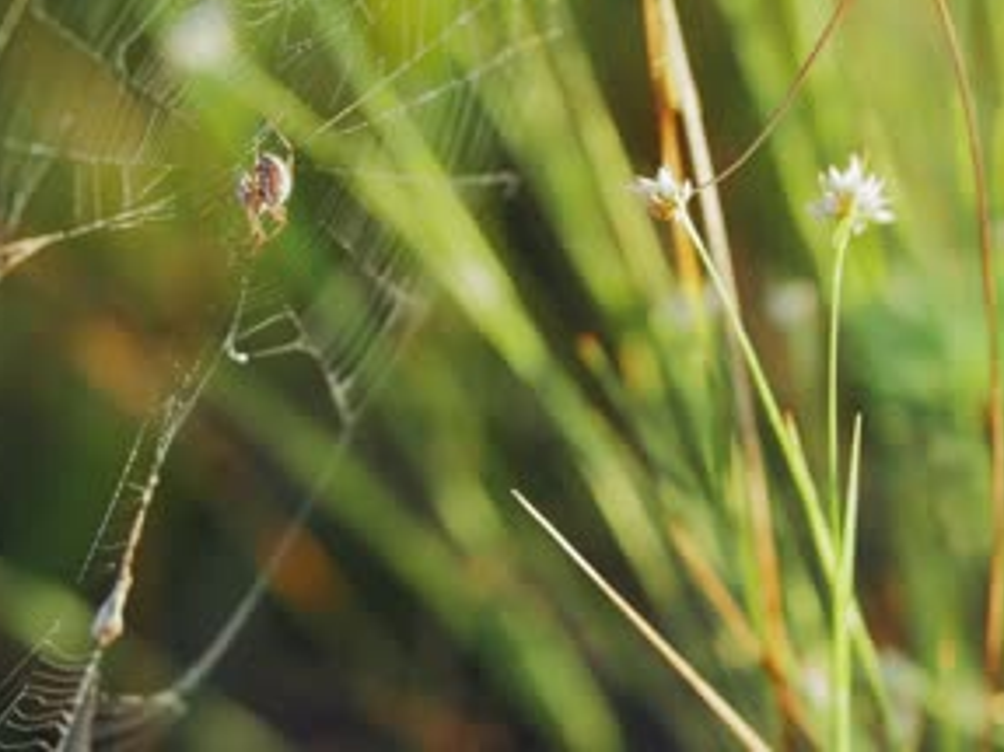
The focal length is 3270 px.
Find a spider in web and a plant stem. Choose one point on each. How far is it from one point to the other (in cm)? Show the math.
Spider in web: pixel (267, 194), depth: about 48.3 cm
Plant stem: pixel (988, 327), depth: about 49.7 cm
Offset in the image plane: about 11.0 cm
Depth offset = 49.7 - 48.3 = 1.4 cm
Total distance = sqrt(offset in the image plane^2 + depth offset^2) = sqrt(11.0^2 + 1.4^2) = 11.1 cm
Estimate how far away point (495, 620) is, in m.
0.629
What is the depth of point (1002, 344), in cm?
60.2
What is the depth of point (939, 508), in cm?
60.7
